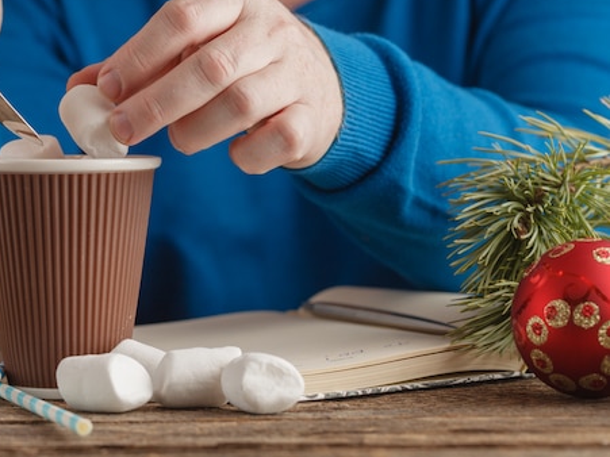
What's the camera's distance to the point at x=568, y=291 (mm)? Tell me briefly.
Answer:
613 millimetres, roughly.
I'm wondering how far the marshmallow at x=103, y=383 is from the brown paper cup at x=61, y=256. I need it in mm. Tell me briefly.
Answer:
That's roughly 61 millimetres.
Estimate depth: the open notebook. I need it in mm. Tell me briefly.
Answer:
Close to 688 millimetres.
what depth is the blue striped paper straw at x=37, y=406 at
I need it in mm. Tell me briefly.
Answer:
Maybe 604 millimetres.
Order the brown paper cup and the point at x=318, y=2 by distance to the camera: which is closest? Tell me briefly.
Answer:
The brown paper cup is in front.
Check if the point at x=19, y=319 is closer to camera than the point at x=442, y=198.
Answer:
yes
Measure the blue striped paper straw at x=37, y=406 to the open notebook at x=350, y=341, straight line. I need it in mm. Tell me briefly.
Answer:
154 millimetres
